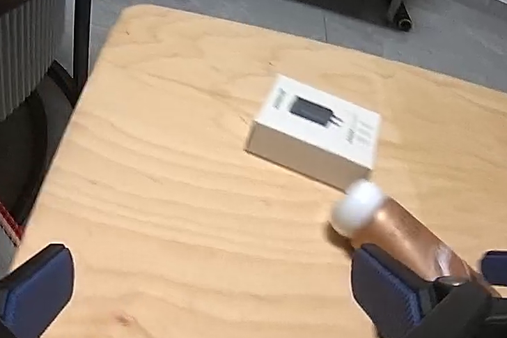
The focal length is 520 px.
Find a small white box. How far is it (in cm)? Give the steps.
Position in the image: (306, 130)
Opposite edges: (260, 111), (375, 158)
Span in the image = sqrt((375 - 260)**2 + (158 - 111)**2) = 124 px
Real span ~ 7.5 cm
Depth = focal length * real span / span in the image = 520 * 7.5 / 124 = 31.5 cm
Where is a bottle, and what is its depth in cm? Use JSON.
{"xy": [364, 215], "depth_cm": 26.0}
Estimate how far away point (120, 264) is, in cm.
24.5
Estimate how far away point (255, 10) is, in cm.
128.0
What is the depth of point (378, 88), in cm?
41.2
